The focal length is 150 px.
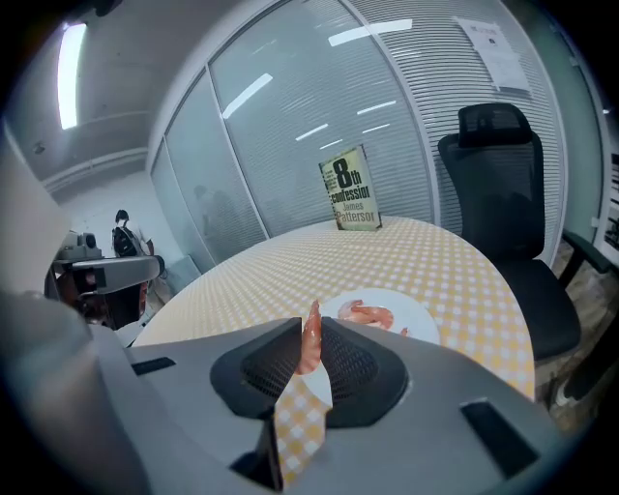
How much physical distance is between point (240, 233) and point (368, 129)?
46.23 inches

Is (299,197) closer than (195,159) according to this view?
Yes

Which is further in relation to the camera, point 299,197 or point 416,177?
point 299,197

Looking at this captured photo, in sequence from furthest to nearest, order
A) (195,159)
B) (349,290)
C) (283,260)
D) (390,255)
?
(195,159) → (283,260) → (390,255) → (349,290)

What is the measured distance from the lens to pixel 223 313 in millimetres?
284

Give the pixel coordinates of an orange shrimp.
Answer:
[309, 341]

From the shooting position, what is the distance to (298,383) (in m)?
0.12

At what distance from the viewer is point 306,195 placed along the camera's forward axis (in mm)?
832

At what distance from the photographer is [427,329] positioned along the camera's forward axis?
0.381 ft

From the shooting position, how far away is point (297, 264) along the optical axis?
0.40 meters

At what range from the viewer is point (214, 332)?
0.23 metres

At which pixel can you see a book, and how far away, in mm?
(352, 190), 411 mm

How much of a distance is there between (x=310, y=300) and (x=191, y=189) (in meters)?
1.74

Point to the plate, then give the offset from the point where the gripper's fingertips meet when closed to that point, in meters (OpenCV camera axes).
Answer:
(415, 316), offset (0.124, 0.025, 0.028)

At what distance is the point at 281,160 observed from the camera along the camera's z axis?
0.78 metres

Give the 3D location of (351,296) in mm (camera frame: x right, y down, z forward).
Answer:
(59, 71, 203)

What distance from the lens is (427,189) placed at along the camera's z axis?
0.57 m

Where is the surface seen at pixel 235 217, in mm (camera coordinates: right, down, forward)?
(-627, -255, 1133)

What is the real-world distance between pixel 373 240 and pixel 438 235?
6.18 inches

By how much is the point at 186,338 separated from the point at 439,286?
47.5 centimetres
